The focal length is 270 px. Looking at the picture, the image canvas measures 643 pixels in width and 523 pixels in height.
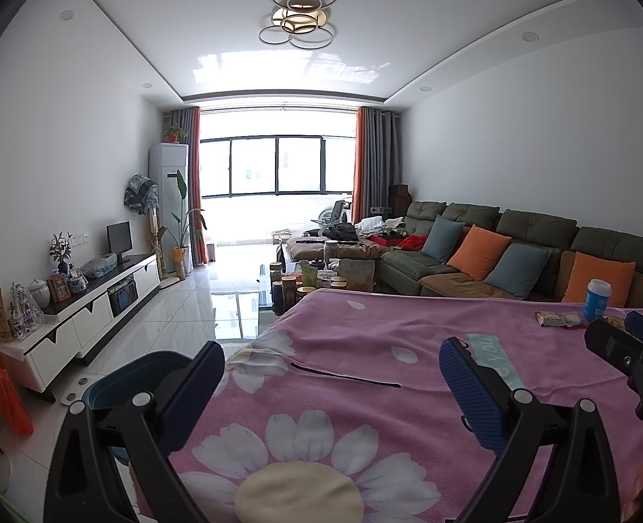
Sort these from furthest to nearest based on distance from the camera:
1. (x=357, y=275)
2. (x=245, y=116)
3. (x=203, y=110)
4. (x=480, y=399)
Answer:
(x=245, y=116) > (x=203, y=110) > (x=357, y=275) > (x=480, y=399)

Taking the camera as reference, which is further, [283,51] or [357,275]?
[283,51]

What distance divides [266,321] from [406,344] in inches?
38.63

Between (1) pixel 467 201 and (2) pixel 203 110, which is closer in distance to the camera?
(1) pixel 467 201

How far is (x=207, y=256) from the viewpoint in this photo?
3640 millimetres

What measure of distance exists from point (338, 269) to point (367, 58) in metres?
2.25

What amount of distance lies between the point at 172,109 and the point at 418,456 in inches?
168.97

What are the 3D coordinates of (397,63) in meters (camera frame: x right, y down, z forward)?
(0.752, -2.039, 2.099)

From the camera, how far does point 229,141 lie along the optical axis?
396.9cm

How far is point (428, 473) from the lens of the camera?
0.453 ft

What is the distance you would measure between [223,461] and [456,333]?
1.111ft

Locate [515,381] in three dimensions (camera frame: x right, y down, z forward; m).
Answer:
(0.216, 0.134, 0.219)

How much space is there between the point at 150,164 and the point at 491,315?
3.75 meters

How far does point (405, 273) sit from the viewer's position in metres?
2.00

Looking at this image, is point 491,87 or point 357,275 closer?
point 357,275

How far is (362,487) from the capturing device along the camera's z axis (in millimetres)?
133

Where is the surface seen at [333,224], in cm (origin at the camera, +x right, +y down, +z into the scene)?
(15.3, -46.0, 330.3)

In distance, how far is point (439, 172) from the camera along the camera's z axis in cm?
278.5

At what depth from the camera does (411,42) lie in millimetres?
1627

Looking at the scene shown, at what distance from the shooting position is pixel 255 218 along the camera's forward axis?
442.1 centimetres

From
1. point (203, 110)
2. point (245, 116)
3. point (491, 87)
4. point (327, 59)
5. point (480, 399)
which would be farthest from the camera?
point (245, 116)

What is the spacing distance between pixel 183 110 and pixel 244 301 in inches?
114.54

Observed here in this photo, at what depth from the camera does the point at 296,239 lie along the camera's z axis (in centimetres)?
309.0
